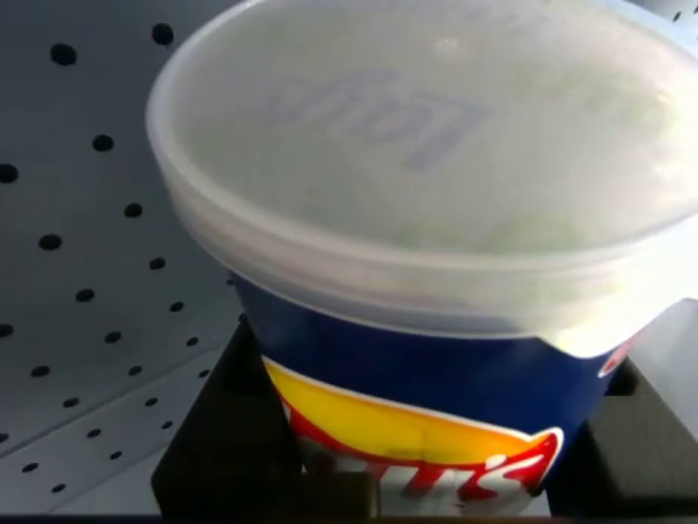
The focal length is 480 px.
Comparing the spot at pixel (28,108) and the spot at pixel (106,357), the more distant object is the spot at pixel (106,357).
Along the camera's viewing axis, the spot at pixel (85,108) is 6.2 inches out.
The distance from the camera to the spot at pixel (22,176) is 6.2 inches.
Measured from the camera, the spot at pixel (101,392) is 8.4 inches away.
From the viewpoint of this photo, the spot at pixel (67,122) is 6.2 inches away.
